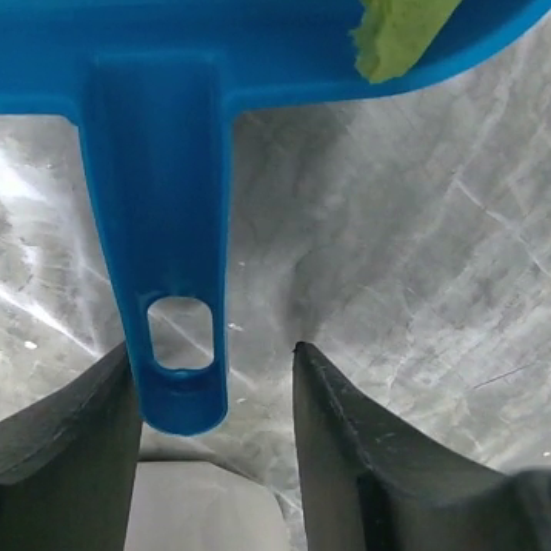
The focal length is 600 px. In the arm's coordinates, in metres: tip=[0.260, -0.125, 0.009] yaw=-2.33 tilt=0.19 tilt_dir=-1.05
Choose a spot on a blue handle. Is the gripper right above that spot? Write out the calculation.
Blue handle: pixel (156, 119)
Where the gripper would land: (220, 355)
Gap right in the picture: about -0.008 m
Gap up in the picture: about 0.071 m
Picture right, in the arm's axes = (cos(yaw), sin(yaw)) = (cos(-2.33), sin(-2.33)) = (-0.688, -0.725)
Picture up, in the arm's axes = (-sin(yaw), cos(yaw)) = (0.725, -0.688)
Move = gap right * picture right + gap up * picture up = -0.008 * (-0.688, -0.725) + 0.071 * (0.725, -0.688) = (0.057, -0.043) m
Target = tip + move = (0.260, -0.125) + (0.057, -0.043) = (0.317, -0.168) m
Distance to move = sqrt(0.057^2 + (-0.043)^2) = 0.071 m
Lined up (within 0.02 m)? 0.071 >= 0.02, so no
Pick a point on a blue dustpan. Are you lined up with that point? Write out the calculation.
Blue dustpan: pixel (142, 25)
Where the gripper would land: (220, 355)
Gap right in the picture: about -0.010 m
Gap up in the picture: about 0.080 m
Picture right, in the arm's axes = (cos(yaw), sin(yaw)) = (cos(-2.33), sin(-2.33)) = (-0.688, -0.725)
Picture up, in the arm's axes = (-sin(yaw), cos(yaw)) = (0.725, -0.688)
Move = gap right * picture right + gap up * picture up = -0.010 * (-0.688, -0.725) + 0.080 * (0.725, -0.688) = (0.065, -0.048) m
Target = tip + move = (0.260, -0.125) + (0.065, -0.048) = (0.325, -0.173) m
Distance to move = sqrt(0.065^2 + (-0.048)^2) = 0.081 m
Lined up (within 0.02 m)? 0.081 >= 0.02, so no
